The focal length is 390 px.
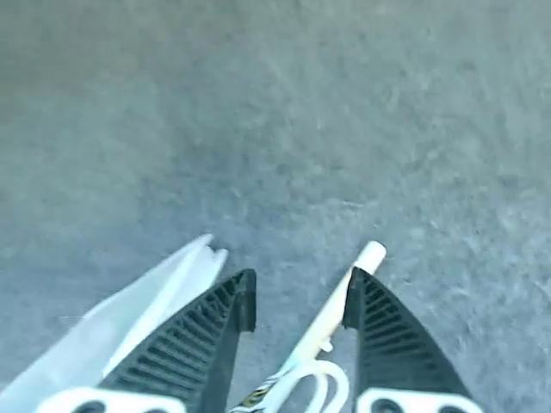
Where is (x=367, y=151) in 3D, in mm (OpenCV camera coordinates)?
(48, -32, 228)

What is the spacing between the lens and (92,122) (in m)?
0.320

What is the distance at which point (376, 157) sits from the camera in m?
0.225

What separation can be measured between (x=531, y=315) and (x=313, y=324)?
0.109 m

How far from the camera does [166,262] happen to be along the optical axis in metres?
0.276

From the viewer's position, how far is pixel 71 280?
312 mm

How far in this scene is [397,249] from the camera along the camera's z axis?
0.708 feet

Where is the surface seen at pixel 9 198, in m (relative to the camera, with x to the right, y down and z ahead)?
(-0.251, -0.008, 0.354)

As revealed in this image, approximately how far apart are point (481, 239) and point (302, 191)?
10.2 cm

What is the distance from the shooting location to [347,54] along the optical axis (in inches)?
9.41

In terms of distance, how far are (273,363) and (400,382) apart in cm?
17.0

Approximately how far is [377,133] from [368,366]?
0.164 meters

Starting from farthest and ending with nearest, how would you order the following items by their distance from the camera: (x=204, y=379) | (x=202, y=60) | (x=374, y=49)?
1. (x=202, y=60)
2. (x=374, y=49)
3. (x=204, y=379)

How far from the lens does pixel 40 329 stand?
32.1cm

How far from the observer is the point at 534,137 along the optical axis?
195mm

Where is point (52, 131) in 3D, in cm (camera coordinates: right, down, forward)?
(-20.4, -6.6, 33.9)

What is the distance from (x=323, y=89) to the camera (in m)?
0.243

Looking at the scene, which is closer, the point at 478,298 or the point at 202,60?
the point at 478,298

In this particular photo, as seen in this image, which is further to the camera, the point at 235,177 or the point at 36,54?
the point at 36,54

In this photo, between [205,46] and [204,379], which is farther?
[205,46]

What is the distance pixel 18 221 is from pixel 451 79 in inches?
14.31

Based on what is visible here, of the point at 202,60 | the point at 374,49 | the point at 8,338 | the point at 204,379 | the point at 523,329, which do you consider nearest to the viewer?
the point at 204,379

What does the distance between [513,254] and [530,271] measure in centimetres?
1.1
